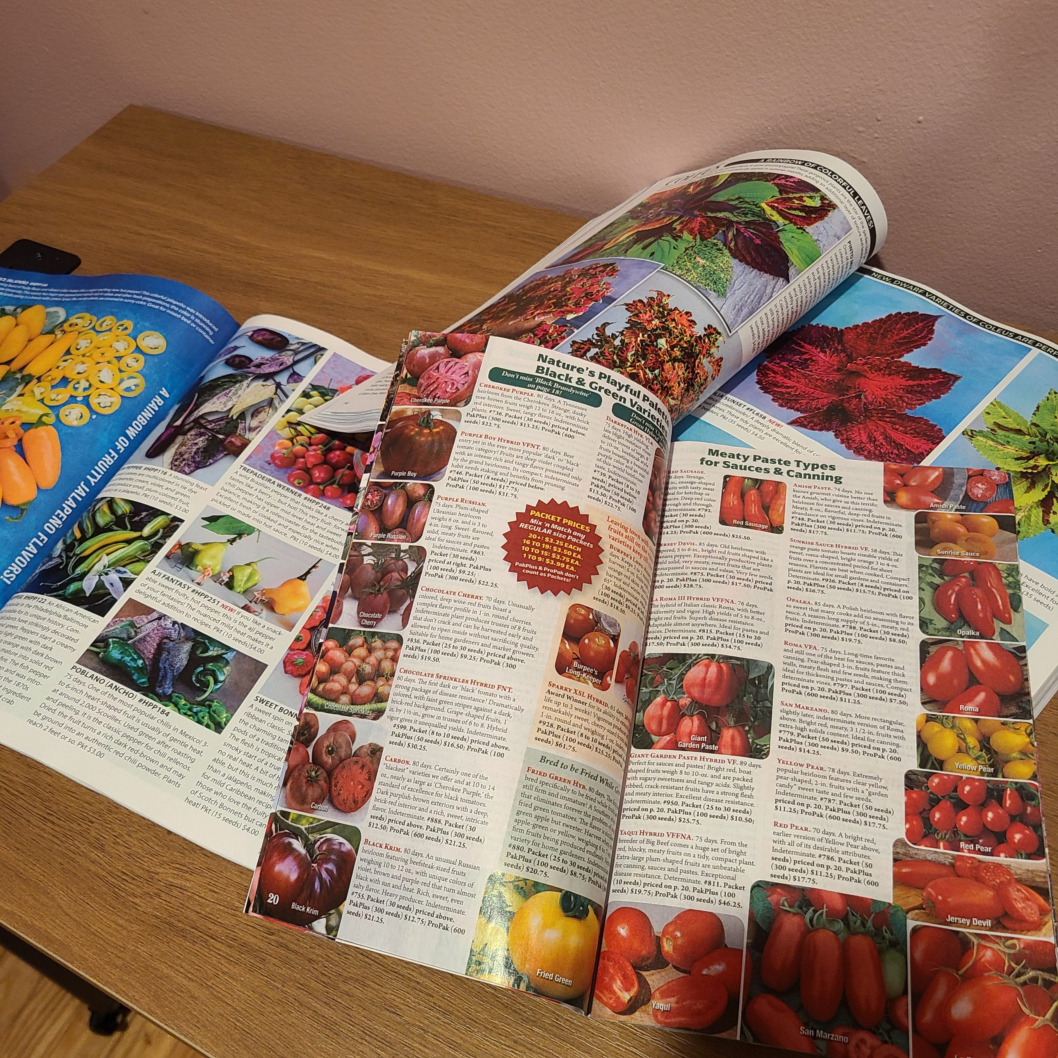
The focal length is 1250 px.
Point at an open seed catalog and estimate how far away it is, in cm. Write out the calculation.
Pixel: (672, 699)
Edges: (380, 426), (1047, 1036)
Apparent span = √((1047 - 380)² + (1036 - 426)²) = 904 px
True span ≈ 31.0 cm
Distance from the camera = focal length × true span / apparent span = 1250 × 31.0 / 904 = 42.9 cm
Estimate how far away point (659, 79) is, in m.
0.571
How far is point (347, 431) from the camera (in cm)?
51.1
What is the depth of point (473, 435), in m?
0.461
